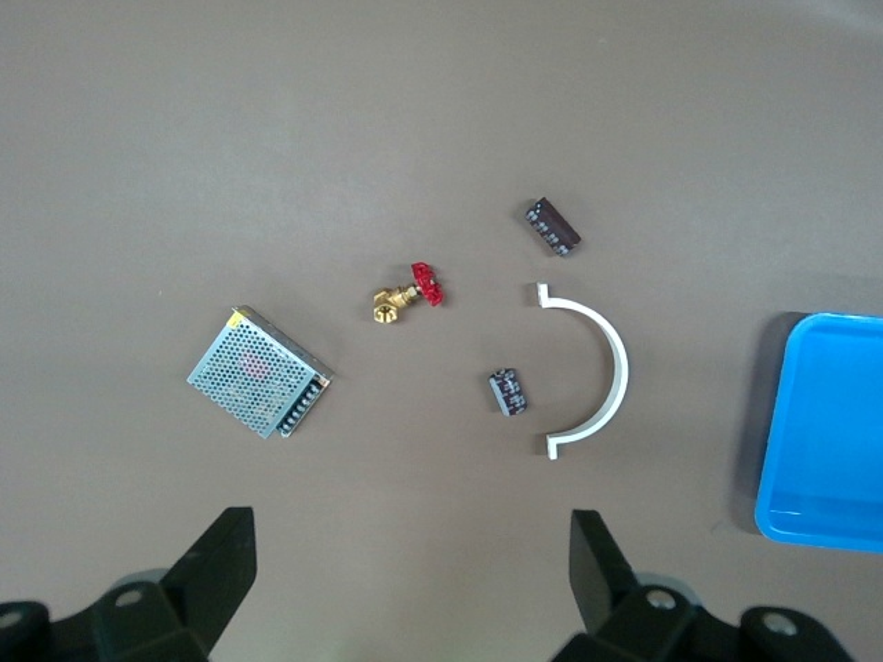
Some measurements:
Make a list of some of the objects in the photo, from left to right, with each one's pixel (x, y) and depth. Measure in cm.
silver metal power supply: [257, 374]; 58.9 cm
brass valve with red handle: [388, 304]; 57.5 cm
white curved handle: [609, 408]; 59.5 cm
blue plastic tray: [821, 484]; 62.2 cm

